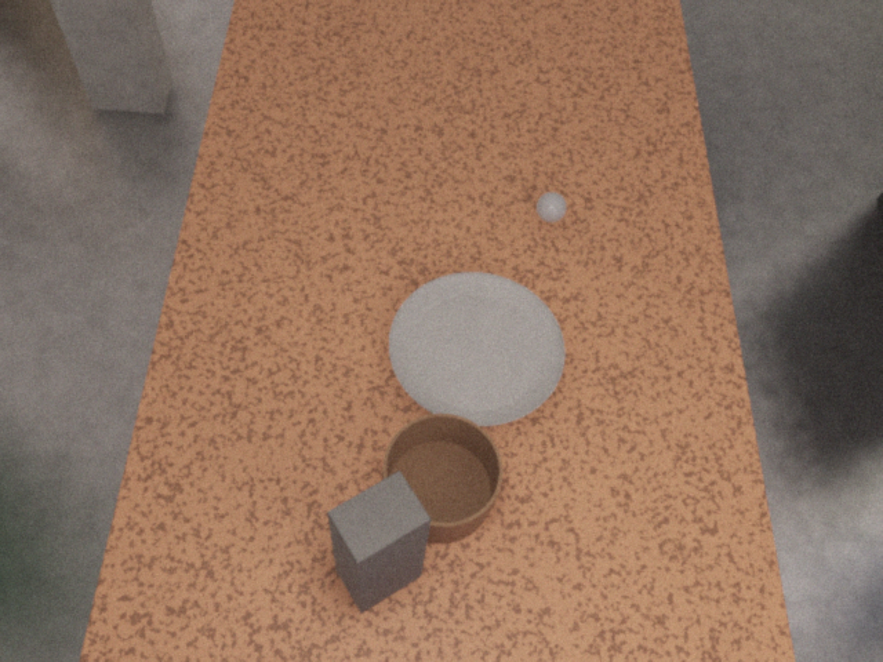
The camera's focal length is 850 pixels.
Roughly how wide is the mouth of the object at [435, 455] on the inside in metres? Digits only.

0.125

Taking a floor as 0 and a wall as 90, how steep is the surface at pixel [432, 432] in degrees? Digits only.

88

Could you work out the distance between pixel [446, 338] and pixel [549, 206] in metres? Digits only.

0.249

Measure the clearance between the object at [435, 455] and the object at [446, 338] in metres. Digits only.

0.018

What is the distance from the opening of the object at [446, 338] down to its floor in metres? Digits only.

0.015

